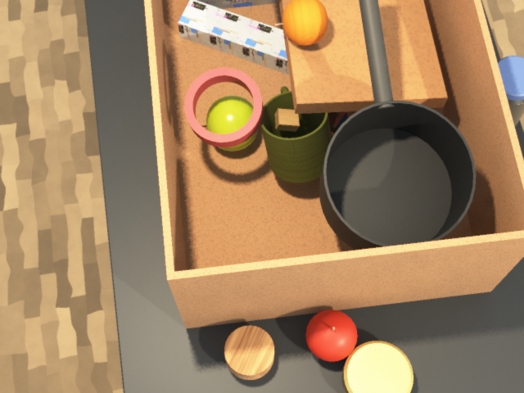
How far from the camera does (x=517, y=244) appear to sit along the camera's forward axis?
893 mm

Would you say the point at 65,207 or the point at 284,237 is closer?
the point at 284,237

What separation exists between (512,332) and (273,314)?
1.009ft

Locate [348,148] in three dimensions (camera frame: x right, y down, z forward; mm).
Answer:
(107, -59, 1017)

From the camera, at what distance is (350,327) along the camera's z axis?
1.009m

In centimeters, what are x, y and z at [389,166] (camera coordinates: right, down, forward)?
(15.6, -3.7, 101.2)

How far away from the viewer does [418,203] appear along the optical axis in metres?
1.003

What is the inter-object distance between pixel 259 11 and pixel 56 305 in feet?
2.838

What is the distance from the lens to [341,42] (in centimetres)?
105.4

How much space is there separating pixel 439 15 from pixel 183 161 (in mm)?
408

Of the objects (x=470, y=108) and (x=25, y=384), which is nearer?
(x=470, y=108)

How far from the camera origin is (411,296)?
3.447 feet

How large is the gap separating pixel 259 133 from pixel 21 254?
0.873m

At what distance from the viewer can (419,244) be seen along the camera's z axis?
0.870m

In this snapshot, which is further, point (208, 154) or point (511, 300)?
point (208, 154)

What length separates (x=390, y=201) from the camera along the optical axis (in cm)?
100.3

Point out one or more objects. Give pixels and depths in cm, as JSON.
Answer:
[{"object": "cylinder", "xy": [249, 352], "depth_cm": 101.4}]

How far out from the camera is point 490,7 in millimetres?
2064
